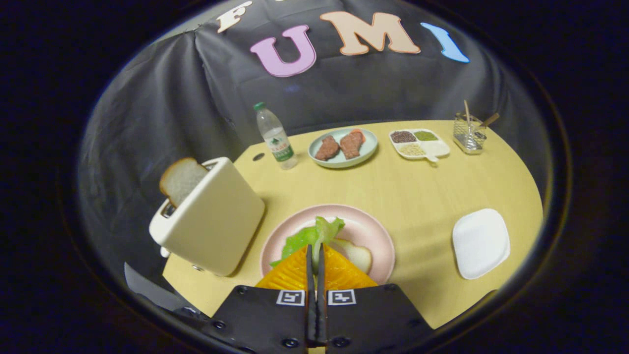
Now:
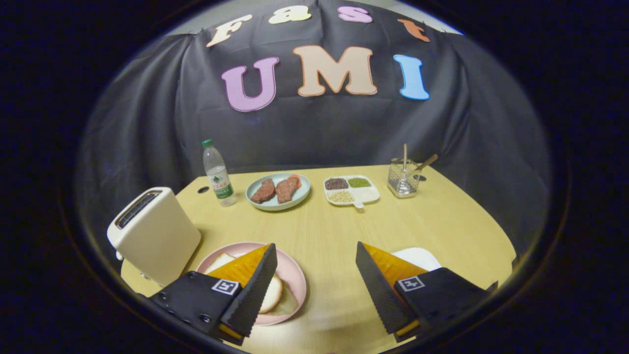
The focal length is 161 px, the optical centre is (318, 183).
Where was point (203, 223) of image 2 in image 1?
[266, 191]
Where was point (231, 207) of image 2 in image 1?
[294, 169]
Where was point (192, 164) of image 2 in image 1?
[241, 136]
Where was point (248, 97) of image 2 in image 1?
[288, 63]
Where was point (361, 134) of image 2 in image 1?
[416, 89]
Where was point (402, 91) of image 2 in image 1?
[443, 53]
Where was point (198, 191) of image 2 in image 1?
[254, 159]
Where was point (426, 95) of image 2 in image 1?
[466, 59]
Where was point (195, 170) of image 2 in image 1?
[244, 141]
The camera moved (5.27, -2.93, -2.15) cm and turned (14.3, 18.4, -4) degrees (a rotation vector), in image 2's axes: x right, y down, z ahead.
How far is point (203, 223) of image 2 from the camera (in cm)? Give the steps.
Match in image 1: (266, 191)
Lens distortion: too large to triangulate
Depth ≈ 36.7 cm
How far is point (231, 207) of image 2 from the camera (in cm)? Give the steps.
Match in image 1: (294, 169)
Lens distortion: too large to triangulate
Depth ≈ 45.0 cm
